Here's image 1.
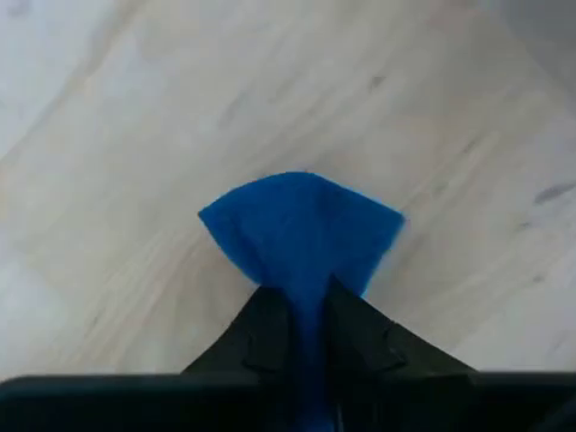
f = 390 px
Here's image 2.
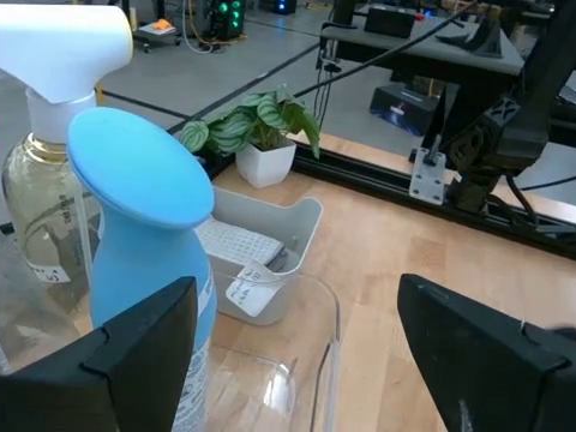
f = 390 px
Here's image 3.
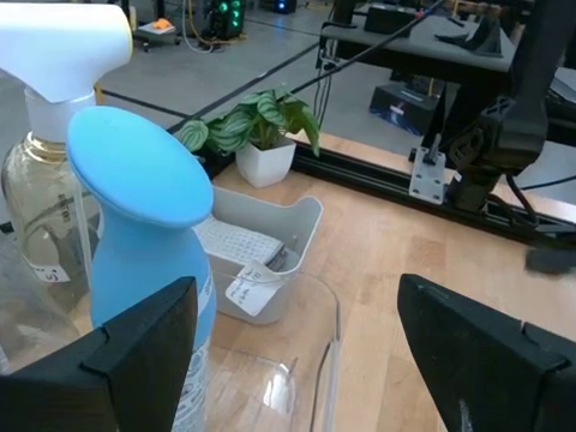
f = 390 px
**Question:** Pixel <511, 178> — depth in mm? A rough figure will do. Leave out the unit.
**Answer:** 565

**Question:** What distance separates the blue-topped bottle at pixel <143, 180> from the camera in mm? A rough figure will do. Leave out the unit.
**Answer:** 133

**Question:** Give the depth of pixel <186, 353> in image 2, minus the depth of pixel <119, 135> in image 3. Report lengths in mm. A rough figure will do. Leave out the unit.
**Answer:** -46

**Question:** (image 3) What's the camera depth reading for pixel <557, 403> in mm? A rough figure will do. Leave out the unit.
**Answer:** 59

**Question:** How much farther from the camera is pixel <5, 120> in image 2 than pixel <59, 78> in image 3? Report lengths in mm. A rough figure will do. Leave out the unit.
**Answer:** 2139

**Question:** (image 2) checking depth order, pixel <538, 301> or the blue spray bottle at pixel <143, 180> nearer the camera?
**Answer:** blue spray bottle at pixel <143, 180>

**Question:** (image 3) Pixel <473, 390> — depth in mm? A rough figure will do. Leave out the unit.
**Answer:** 78

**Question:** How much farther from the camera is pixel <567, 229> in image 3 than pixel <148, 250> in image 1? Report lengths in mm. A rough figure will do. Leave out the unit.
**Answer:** 430

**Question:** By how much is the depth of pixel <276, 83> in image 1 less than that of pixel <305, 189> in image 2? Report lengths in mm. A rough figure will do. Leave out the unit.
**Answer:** 483

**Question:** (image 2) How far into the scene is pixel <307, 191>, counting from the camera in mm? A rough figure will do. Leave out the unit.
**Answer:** 601

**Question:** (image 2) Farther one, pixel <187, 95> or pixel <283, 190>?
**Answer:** pixel <187, 95>

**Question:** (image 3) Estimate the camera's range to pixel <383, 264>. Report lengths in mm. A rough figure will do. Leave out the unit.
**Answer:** 491

